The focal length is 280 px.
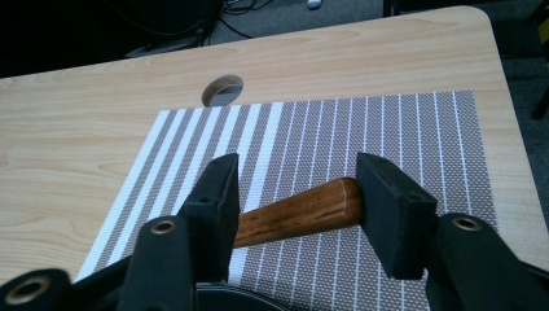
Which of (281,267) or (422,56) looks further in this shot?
(422,56)

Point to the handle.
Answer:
[304,211]

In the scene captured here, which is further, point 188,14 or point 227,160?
point 188,14

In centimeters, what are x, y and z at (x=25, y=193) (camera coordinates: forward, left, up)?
(32.2, 28.7, -4.4)

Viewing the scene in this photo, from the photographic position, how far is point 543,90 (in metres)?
0.838

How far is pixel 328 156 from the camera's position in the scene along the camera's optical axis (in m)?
0.222

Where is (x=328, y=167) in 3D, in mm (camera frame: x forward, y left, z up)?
(217, -42, -10)

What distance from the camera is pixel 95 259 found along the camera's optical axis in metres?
0.241

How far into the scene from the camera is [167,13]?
1.465 metres

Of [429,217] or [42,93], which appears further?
[42,93]

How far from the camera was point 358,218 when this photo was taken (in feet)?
0.296

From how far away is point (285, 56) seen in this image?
0.304 meters

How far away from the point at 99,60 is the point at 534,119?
6.068ft

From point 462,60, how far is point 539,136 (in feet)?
2.578

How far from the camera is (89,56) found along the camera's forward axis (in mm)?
1466

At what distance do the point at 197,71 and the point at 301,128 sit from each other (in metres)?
0.170

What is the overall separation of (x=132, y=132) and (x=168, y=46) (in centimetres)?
147.6

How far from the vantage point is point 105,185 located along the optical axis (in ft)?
0.940
